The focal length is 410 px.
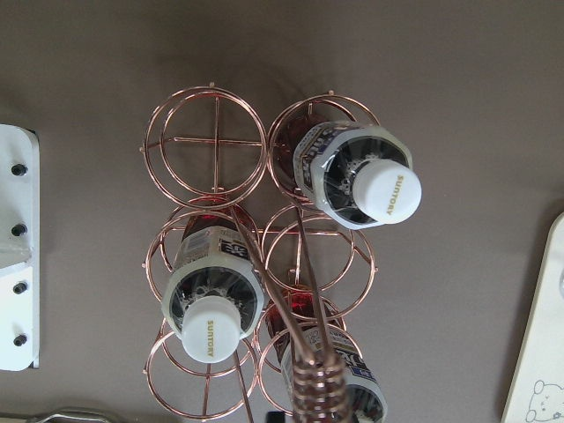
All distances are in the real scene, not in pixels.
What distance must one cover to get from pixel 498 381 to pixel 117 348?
0.442 metres

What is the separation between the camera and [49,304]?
1.423 feet

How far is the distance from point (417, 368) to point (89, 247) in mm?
387

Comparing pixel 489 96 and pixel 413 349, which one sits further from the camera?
pixel 413 349

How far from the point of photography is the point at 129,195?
1.343ft

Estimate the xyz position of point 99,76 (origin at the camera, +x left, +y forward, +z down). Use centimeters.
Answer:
(17.0, 38.0, -12.8)

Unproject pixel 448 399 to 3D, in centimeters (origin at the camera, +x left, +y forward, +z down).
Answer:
(-19.8, 48.9, 22.2)

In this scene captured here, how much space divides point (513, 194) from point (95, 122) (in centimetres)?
42.6

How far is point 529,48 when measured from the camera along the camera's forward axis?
0.392m

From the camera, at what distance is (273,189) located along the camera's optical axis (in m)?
0.415

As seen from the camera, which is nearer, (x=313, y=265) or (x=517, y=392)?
(x=313, y=265)

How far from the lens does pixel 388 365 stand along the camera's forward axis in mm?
473

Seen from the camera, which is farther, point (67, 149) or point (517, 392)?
point (517, 392)

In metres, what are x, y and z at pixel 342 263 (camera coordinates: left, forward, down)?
(-0.064, 0.439, 0.053)

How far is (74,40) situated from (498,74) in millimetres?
400

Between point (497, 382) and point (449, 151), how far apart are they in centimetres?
28.8

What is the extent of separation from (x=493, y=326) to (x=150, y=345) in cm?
38.6

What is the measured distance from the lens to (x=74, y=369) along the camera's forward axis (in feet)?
1.490

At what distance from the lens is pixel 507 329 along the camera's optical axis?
1.536 feet

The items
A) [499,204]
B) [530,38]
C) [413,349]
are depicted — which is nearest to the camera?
[530,38]

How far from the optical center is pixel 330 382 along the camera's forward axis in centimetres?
18.4

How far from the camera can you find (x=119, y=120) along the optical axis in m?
0.391

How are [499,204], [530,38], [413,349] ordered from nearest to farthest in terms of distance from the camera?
[530,38]
[499,204]
[413,349]
